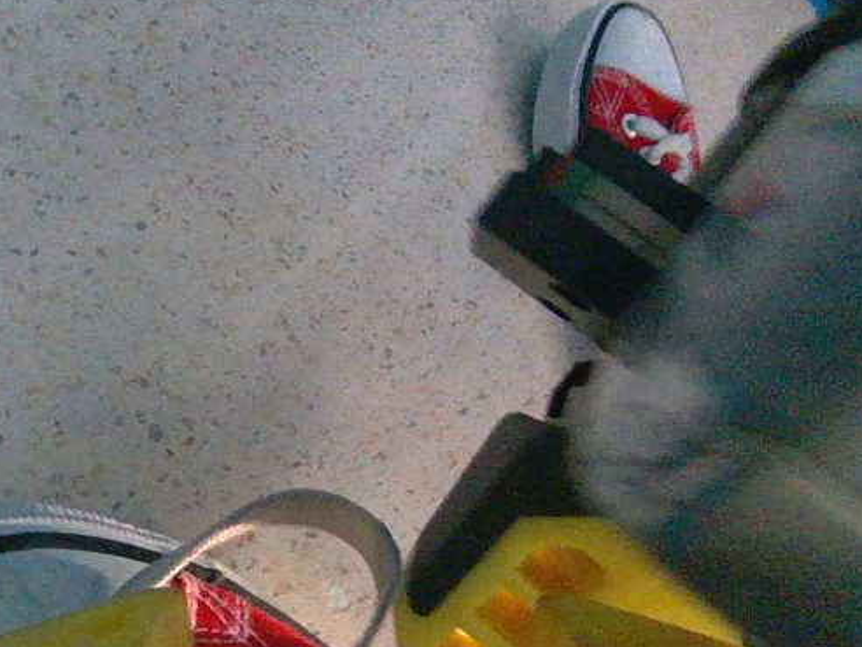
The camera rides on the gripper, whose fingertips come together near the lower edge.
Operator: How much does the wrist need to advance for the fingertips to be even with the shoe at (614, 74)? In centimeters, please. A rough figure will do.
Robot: 25
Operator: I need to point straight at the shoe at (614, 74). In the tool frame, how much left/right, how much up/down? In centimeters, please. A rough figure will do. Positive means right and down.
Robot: [11, -6]
